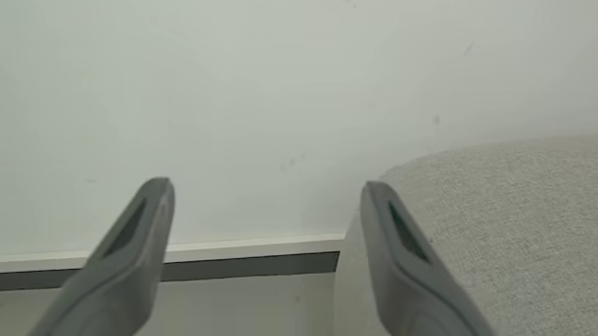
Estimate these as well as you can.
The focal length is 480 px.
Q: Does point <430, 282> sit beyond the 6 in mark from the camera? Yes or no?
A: no
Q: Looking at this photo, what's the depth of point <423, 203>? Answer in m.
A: 0.357 m
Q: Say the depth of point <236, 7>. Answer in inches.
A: 22.1 in
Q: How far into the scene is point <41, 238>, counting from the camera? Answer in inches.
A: 28.2 in
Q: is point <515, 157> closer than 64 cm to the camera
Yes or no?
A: yes
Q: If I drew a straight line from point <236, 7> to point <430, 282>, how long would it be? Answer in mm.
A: 535 mm
